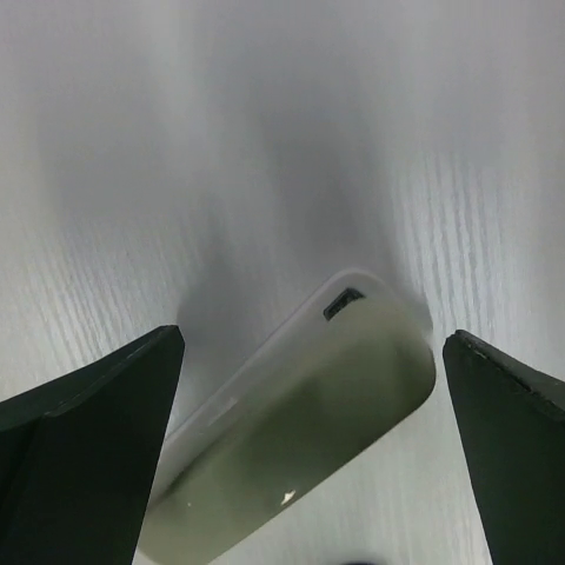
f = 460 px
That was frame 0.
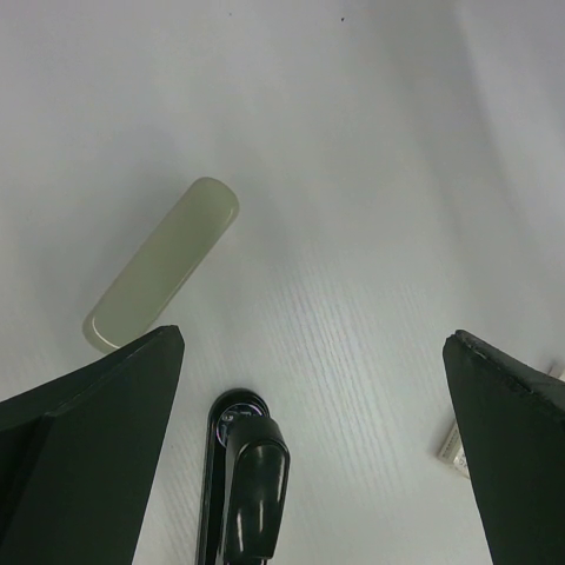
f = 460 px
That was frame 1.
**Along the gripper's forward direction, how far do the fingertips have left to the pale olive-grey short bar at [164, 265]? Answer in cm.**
approximately 7 centimetres

